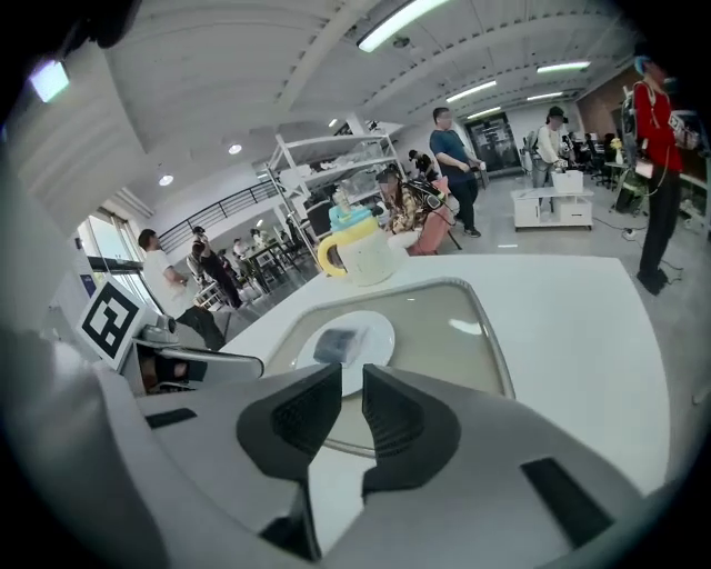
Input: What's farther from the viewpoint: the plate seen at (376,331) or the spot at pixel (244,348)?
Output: the spot at pixel (244,348)
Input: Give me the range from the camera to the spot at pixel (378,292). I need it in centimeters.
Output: 34 cm
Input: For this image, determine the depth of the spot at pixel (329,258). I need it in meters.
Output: 0.45 m
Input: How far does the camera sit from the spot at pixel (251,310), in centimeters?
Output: 253 cm
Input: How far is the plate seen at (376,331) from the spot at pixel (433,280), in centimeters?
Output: 14 cm
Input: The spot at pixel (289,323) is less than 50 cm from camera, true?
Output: yep
